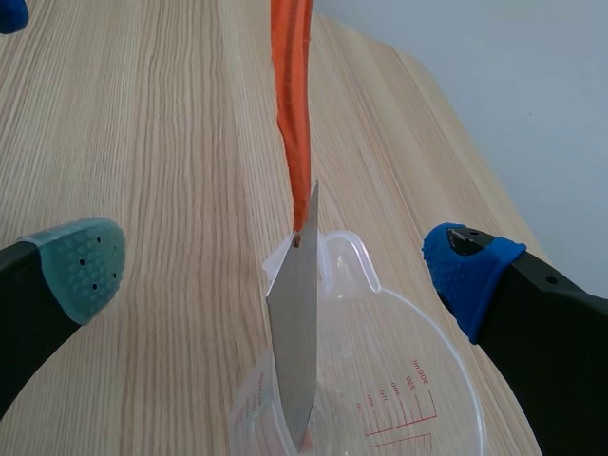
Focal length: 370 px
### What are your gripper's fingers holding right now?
Nothing, they are open.

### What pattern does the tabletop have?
It has a light wood grain with fine streaks running along it.

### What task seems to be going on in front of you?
Putting a tagged metal plate into, or taking it out of, a clear measuring cup.

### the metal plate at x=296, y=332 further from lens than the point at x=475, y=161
No

